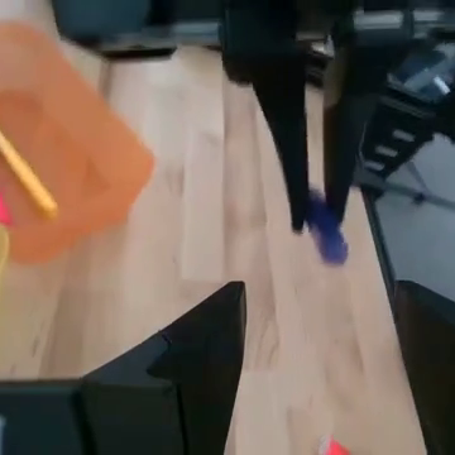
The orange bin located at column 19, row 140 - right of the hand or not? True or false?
false
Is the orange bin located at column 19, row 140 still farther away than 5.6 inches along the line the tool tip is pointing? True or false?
true
